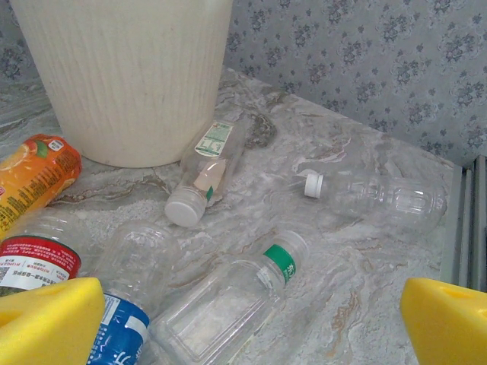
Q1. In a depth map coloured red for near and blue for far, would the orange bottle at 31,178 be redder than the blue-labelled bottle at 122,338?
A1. no

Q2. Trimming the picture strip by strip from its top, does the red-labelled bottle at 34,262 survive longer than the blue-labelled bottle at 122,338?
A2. no

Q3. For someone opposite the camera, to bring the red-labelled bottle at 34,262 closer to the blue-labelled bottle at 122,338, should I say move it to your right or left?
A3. left

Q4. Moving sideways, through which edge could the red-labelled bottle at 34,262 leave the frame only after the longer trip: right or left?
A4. right

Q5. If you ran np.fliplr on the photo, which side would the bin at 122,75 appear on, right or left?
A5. right

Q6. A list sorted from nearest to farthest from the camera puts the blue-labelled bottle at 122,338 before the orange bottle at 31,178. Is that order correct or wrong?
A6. correct

